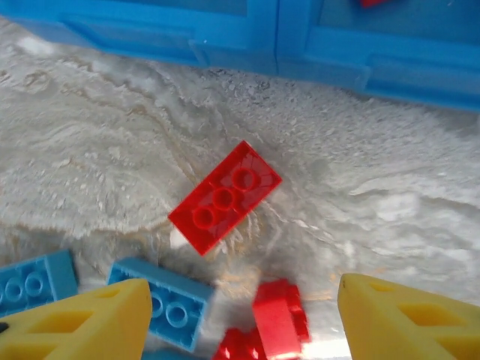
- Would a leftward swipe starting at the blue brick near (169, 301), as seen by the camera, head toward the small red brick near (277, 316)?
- No
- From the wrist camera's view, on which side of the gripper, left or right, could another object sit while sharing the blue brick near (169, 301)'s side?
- Left
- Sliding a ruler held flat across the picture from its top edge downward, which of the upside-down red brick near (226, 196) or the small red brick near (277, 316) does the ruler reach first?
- The upside-down red brick
